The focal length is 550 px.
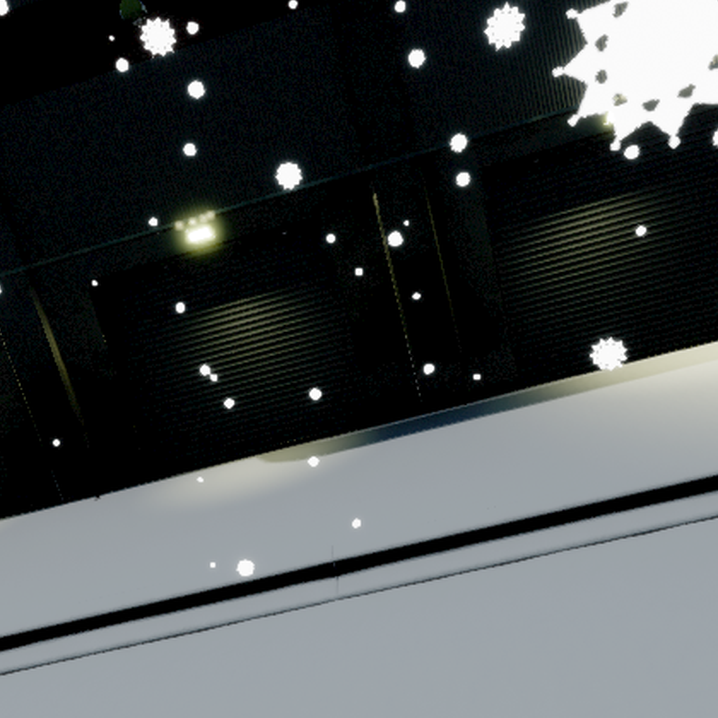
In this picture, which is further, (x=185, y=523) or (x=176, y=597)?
(x=185, y=523)

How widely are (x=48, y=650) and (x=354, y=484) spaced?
14.6 feet

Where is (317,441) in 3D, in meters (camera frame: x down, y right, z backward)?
(1.75, -0.90, -11.17)

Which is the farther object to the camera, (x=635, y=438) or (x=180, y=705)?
(x=635, y=438)

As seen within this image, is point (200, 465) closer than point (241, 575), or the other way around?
point (241, 575)

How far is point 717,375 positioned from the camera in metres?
9.25

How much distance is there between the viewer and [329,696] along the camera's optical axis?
13.9 feet

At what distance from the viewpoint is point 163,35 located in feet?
10.0

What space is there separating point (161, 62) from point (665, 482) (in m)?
10.7

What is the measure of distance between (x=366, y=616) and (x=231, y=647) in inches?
54.9

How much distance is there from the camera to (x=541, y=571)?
5.36 m

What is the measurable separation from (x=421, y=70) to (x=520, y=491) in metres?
8.01

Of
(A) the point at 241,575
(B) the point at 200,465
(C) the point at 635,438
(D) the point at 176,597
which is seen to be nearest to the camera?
(A) the point at 241,575

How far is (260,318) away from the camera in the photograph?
450 inches

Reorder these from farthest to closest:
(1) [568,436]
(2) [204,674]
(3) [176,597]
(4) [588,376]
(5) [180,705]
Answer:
(4) [588,376] → (1) [568,436] → (3) [176,597] → (2) [204,674] → (5) [180,705]

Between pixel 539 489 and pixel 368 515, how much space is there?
2.09 metres

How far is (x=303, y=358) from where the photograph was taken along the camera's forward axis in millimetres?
11559

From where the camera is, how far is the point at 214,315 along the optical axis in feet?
37.3

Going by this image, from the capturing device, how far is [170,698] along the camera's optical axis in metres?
4.61

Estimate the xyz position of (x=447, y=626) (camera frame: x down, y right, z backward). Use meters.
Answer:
(2.42, 0.78, -4.82)

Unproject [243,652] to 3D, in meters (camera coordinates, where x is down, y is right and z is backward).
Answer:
(2.88, -1.13, -5.06)

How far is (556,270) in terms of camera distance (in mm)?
11543

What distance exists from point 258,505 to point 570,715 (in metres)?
5.52
